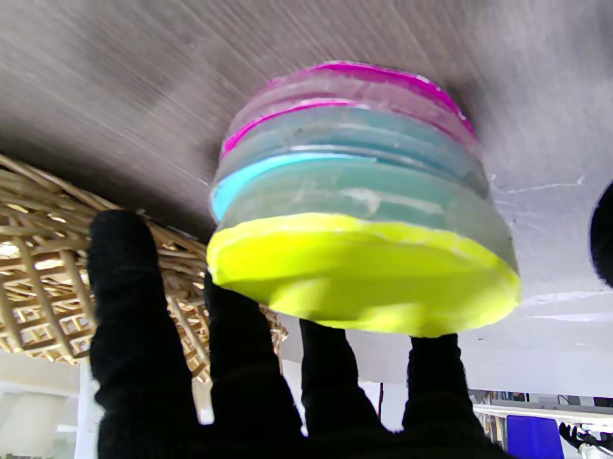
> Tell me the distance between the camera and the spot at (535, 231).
Roughly 155 mm.
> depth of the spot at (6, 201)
Close to 145 mm.
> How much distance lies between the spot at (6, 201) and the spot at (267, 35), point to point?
roughly 131 mm
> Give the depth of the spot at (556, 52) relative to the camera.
I'd estimate 82 mm.
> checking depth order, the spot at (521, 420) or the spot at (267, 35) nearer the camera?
The nearer one is the spot at (267, 35).
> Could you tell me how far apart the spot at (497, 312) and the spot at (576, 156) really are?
Best guess: 62 mm.
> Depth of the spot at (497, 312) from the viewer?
Maybe 96 mm.
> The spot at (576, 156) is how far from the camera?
Its depth is about 111 mm.
